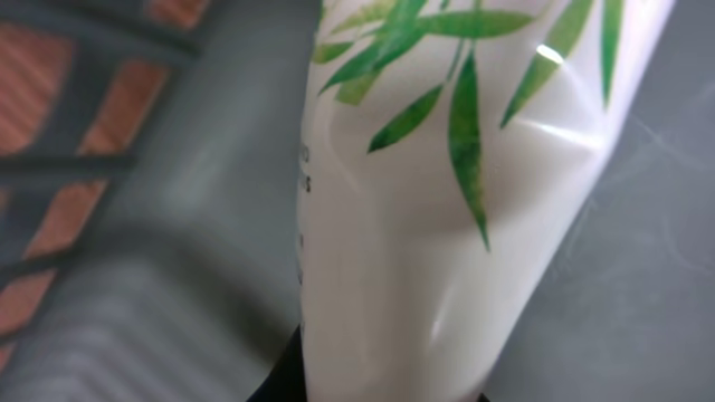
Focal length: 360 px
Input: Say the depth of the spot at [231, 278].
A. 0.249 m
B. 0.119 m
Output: B
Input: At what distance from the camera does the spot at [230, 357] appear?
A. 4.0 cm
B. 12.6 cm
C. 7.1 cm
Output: B
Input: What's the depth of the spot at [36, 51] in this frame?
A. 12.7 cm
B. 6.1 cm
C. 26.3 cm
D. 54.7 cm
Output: B
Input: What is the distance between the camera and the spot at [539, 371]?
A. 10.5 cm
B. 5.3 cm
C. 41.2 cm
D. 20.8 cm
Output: A
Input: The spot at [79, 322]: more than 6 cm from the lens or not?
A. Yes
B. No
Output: A
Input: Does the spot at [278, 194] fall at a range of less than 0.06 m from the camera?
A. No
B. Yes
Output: A
